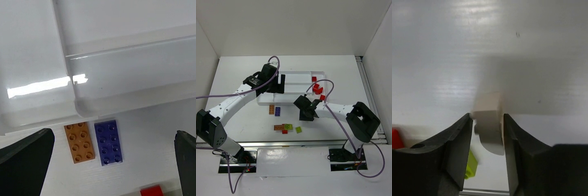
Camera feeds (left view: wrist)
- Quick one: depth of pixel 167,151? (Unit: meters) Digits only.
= 0.328
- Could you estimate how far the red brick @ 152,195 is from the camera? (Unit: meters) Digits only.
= 0.319
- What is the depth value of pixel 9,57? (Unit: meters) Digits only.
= 0.311
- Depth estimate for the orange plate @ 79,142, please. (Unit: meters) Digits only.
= 0.317
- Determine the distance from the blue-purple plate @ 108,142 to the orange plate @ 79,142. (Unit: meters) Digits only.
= 0.041
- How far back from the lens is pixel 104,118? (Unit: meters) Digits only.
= 0.322
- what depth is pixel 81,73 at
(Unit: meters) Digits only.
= 0.312
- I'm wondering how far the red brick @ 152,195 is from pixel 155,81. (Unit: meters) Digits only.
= 0.170
